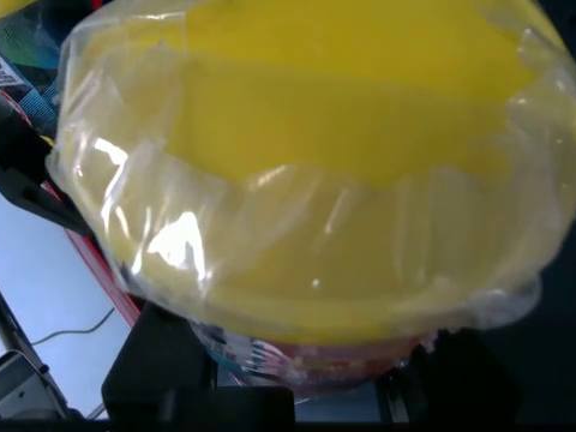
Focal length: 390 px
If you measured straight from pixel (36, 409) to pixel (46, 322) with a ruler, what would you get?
about 1.06 metres
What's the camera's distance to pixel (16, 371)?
about 0.43 metres
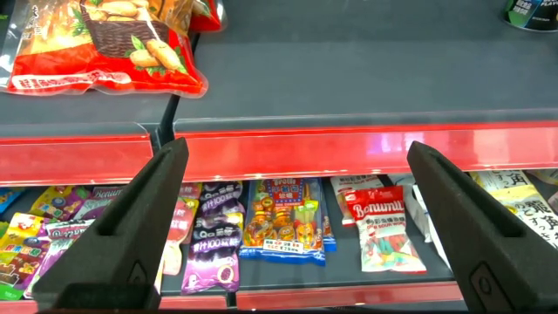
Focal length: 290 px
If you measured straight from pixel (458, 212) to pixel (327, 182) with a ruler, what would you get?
about 0.50 metres
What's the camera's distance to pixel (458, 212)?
about 0.09 metres
